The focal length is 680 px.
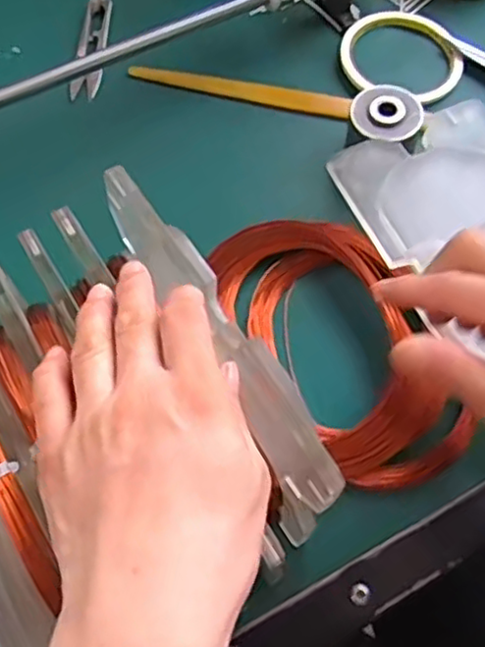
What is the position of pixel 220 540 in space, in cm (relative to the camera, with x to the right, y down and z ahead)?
(-0.7, 6.9, 21.7)

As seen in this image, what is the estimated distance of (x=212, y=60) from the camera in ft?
1.714

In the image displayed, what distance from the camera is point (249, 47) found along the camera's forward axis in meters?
0.527

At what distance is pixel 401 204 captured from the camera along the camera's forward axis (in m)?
0.411

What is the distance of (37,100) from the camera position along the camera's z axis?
50.4 centimetres

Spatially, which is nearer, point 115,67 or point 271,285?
point 271,285

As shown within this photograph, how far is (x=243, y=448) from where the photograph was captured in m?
0.238

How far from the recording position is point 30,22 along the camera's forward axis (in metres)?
0.555

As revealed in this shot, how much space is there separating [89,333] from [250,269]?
0.567ft

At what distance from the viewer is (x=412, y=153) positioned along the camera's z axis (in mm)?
430

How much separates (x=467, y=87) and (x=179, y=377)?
0.372 m

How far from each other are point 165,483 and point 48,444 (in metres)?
0.057

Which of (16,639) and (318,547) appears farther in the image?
(318,547)

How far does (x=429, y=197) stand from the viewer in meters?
0.412

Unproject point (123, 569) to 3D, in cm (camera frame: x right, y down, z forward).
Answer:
(-3.6, 7.5, 20.9)

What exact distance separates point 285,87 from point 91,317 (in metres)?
0.294

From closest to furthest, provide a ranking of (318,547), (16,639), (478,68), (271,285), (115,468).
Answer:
(115,468) → (16,639) → (318,547) → (271,285) → (478,68)

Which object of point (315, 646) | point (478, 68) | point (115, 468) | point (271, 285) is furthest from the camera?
point (315, 646)

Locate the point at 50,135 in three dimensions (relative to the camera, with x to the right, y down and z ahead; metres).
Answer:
(-0.142, -0.139, 0.501)

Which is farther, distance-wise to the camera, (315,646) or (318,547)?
(315,646)

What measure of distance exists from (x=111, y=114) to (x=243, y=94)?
10.2 cm

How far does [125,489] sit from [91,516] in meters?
0.015

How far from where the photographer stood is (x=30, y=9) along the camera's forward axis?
0.563 meters
